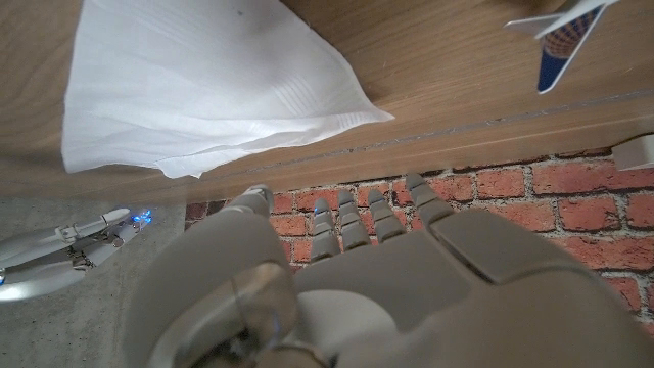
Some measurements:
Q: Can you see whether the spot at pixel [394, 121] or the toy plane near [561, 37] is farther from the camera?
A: spot at pixel [394, 121]
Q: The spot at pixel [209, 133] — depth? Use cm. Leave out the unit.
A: 27.5
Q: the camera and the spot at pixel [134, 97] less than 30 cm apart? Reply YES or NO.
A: YES
